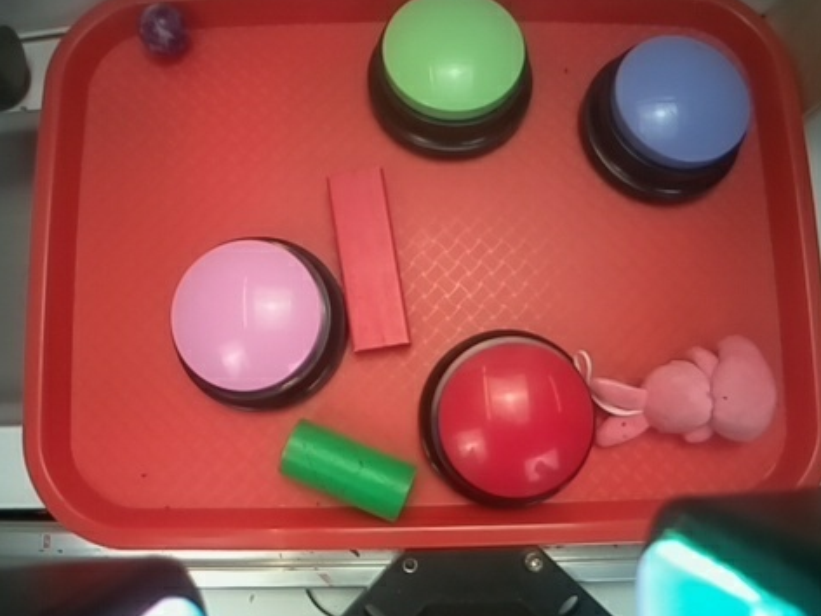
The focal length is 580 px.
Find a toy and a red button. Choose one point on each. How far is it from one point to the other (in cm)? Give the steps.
Toy: pixel (700, 397), depth ≈ 27.5 cm
Red button: pixel (512, 416), depth ≈ 26.3 cm
Difference in the image plane ≈ 9.4 cm
Depth difference = 27.5 − 26.3 = 1.2 cm
Straight-line distance = √(difference in the image plane² + depth difference²) = √(9.4² + 1.2²) = 9.5 cm
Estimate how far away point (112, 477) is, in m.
0.294
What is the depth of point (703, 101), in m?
0.280
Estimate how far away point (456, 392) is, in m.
0.268
